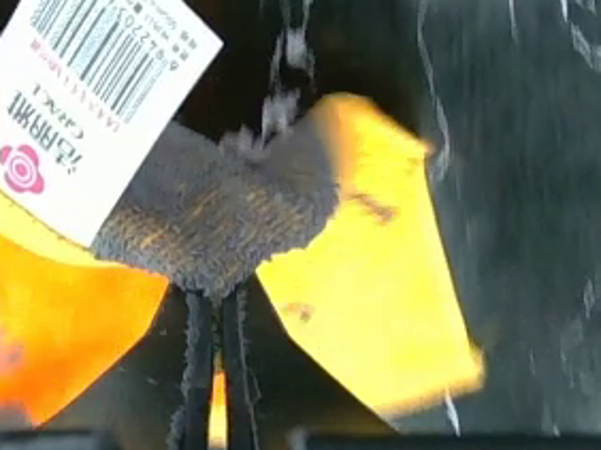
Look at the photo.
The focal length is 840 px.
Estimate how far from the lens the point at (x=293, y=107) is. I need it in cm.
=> 22.9 centimetres
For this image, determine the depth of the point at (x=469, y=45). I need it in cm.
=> 22.1 centimetres
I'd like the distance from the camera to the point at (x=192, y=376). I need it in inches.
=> 3.7 inches
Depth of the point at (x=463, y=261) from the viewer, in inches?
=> 9.9 inches
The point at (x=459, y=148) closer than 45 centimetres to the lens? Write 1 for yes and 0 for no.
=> 1
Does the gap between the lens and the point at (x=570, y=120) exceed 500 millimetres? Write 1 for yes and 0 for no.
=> 0
